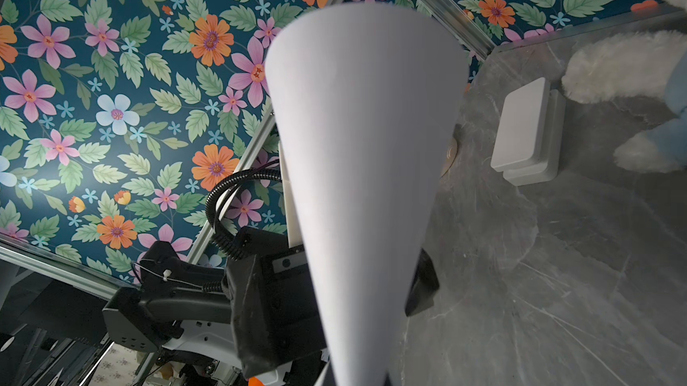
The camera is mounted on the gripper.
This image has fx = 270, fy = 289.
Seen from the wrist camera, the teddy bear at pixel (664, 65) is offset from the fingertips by 317 millimeters to the right.
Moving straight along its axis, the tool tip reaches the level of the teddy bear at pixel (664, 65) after 232 millimeters.
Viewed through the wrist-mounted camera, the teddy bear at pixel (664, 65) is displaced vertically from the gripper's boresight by 64 millimeters up.
